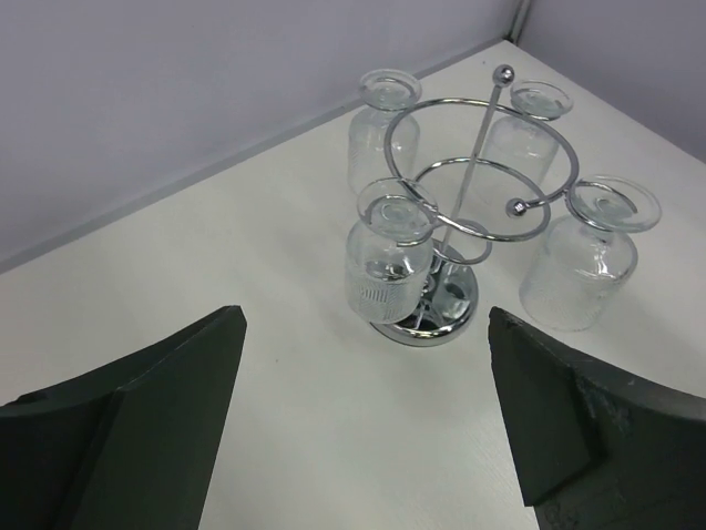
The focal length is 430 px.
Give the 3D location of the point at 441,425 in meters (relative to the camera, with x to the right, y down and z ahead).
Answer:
(0.093, 0.168, 0.450)

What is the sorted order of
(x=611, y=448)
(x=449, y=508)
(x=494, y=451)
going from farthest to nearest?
(x=494, y=451) > (x=449, y=508) > (x=611, y=448)

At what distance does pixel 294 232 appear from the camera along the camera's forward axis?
58.1 cm

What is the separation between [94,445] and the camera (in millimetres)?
72

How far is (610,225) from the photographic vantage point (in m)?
0.276

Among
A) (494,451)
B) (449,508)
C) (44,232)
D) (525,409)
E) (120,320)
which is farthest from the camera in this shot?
(44,232)

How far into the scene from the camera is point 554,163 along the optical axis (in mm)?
667

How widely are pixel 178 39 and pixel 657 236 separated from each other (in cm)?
67.7

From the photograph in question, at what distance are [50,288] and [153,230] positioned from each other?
137 mm

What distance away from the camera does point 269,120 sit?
2.228ft

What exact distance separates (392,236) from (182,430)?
20.5 cm

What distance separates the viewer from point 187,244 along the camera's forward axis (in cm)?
56.7

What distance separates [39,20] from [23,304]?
311mm

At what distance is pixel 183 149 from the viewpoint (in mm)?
619

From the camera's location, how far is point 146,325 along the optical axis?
50.3 cm

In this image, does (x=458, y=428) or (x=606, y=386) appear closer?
(x=606, y=386)

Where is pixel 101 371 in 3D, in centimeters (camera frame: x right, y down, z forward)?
(-5.4, 2.3, 9.2)

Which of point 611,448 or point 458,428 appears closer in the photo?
point 611,448

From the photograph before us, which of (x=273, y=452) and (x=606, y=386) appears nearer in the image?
(x=606, y=386)

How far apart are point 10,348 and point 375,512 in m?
0.435

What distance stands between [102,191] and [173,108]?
0.150m

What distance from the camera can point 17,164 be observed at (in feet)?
1.626

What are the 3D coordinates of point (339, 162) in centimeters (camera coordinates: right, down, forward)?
(-2.0, -15.5, 65.5)
